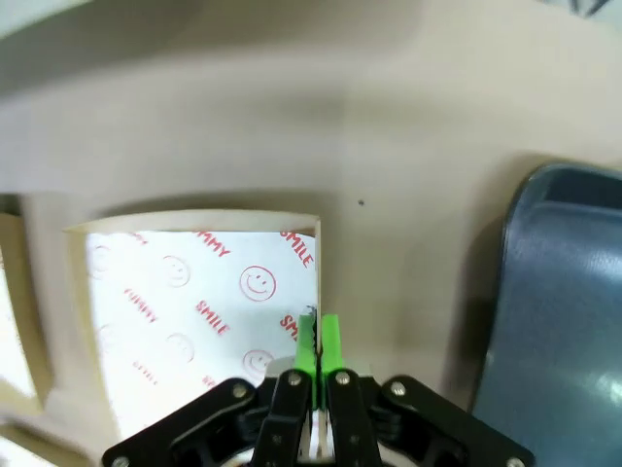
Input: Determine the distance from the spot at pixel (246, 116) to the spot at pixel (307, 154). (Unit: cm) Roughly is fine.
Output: 3 cm
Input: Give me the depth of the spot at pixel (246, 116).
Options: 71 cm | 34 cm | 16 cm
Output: 16 cm
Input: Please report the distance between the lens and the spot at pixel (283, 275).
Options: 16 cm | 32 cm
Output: 16 cm
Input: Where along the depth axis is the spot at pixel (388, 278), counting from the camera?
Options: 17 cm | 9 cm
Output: 17 cm
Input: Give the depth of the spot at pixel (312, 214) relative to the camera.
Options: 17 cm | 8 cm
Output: 17 cm
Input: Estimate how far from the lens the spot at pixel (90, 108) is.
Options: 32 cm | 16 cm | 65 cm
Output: 16 cm
